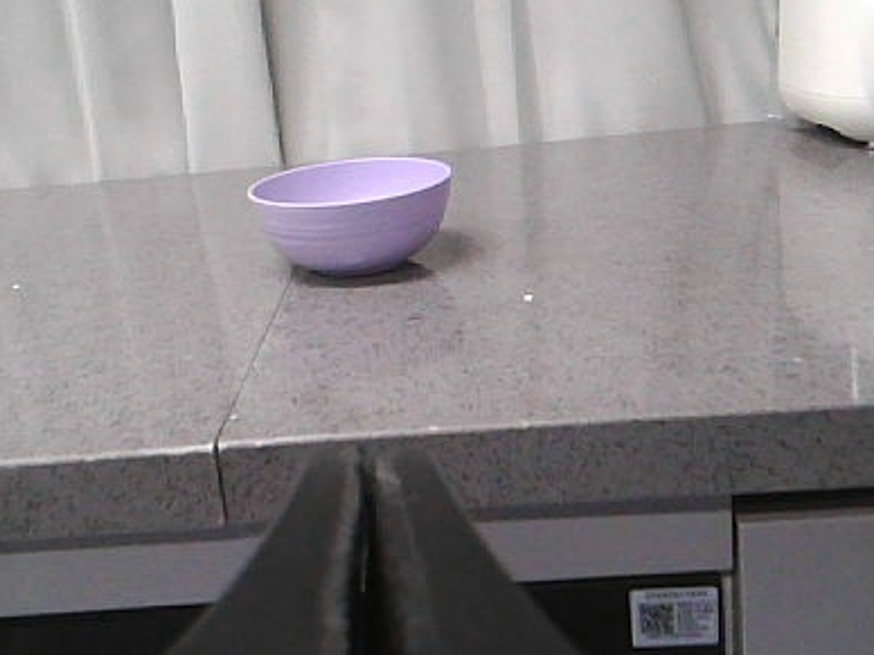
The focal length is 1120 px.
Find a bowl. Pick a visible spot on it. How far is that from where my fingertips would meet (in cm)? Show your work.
Where the fingertips would meet: pixel (367, 529), depth ≈ 12.0 cm
Bowl: pixel (350, 217), depth ≈ 67.0 cm
Ahead = object depth - fingertip depth = 67.0 - 12.0 = 55.0 cm
Right of the fingertips ≈ -1.0 cm
Down from the fingertips ≈ -5.0 cm
Distance = √(ahead² + right² + down²) = √(55.0² + (-1.0)² + (-5.0)²) = 55.2 cm
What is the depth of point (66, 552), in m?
0.525
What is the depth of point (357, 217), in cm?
67.0
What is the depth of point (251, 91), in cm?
109.1
